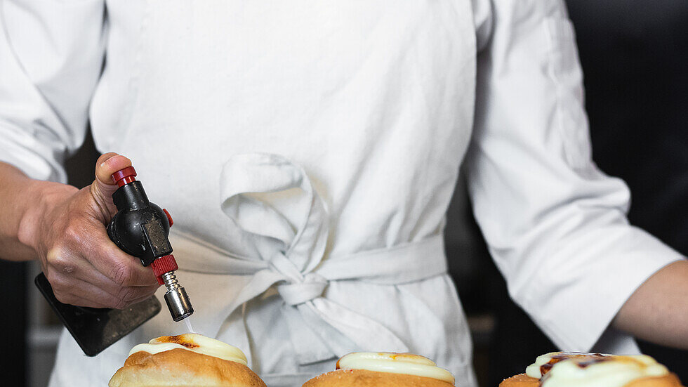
The rolled sleeve cuff at (x=599, y=294) sits 36.7 inches from the camera.
Of point (x=81, y=112) and point (x=137, y=209), the more remote from the camera is point (x=81, y=112).
The distance between the camera and the metal torch nozzle at (x=176, y=298) comes out to 29.1 inches.
